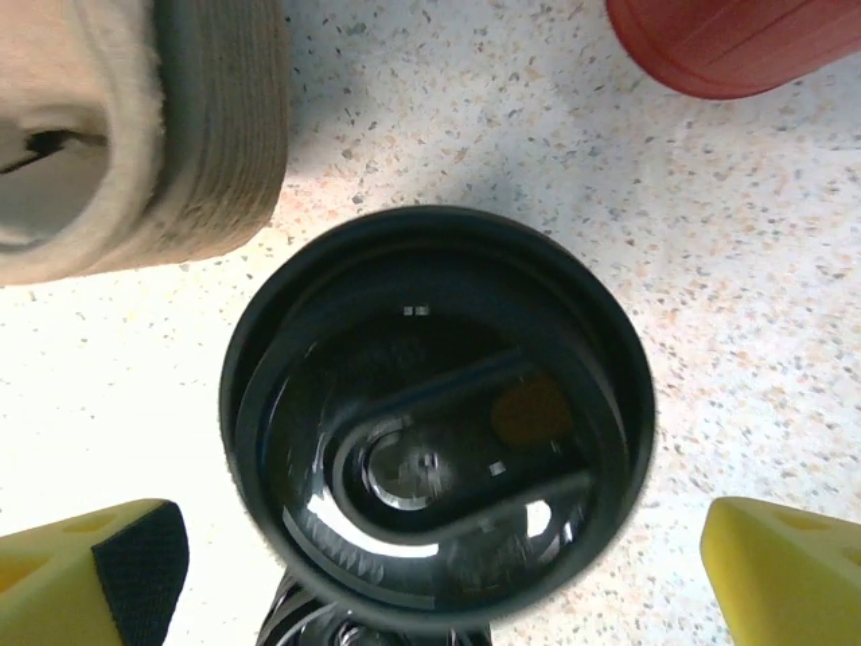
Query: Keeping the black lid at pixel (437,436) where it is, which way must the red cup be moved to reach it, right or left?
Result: left
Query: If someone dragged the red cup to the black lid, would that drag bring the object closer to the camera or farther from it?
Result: closer
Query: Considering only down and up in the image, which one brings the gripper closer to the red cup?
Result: up
